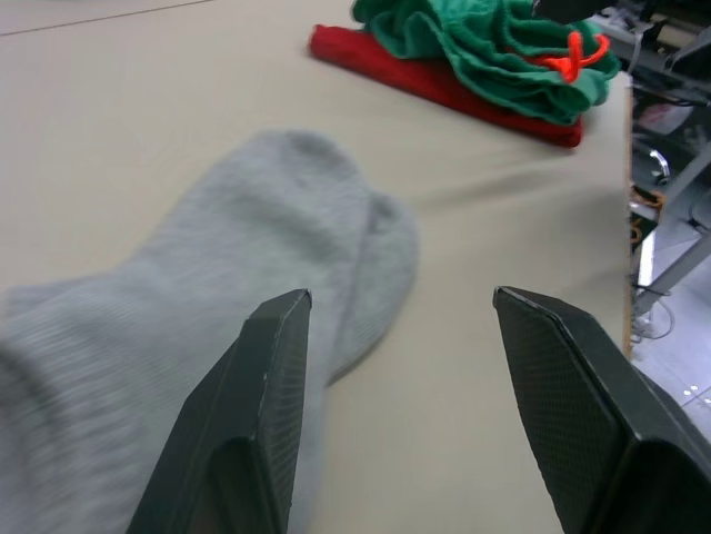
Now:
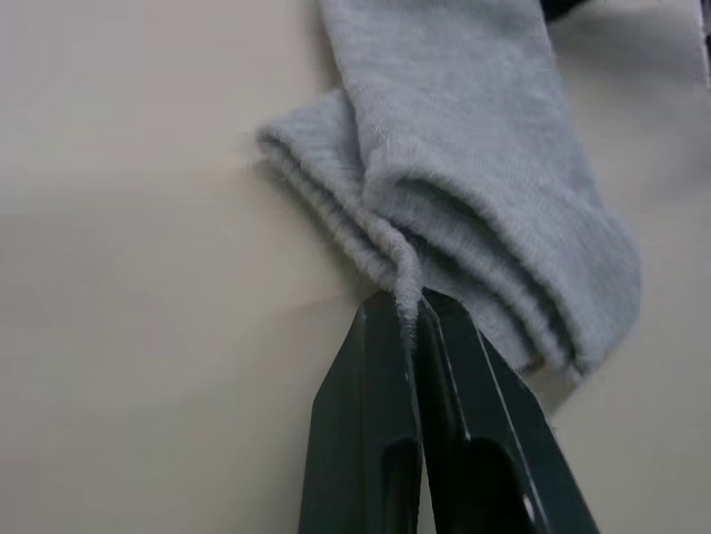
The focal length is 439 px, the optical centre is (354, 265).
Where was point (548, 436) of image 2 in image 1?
on the gripper
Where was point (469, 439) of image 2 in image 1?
on the gripper
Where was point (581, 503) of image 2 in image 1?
on the gripper
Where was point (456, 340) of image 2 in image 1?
on the gripper
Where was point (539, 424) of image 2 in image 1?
on the gripper
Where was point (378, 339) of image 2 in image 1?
on the gripper
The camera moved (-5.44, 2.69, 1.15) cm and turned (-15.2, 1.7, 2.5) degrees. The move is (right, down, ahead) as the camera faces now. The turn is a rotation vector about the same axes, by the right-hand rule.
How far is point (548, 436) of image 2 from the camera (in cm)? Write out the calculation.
In image 1: it moves with the camera, so can't triangulate
Estimated depth ≈ 5.9 cm
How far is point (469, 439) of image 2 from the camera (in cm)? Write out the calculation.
In image 1: it moves with the camera, so can't triangulate
Estimated depth ≈ 5.7 cm
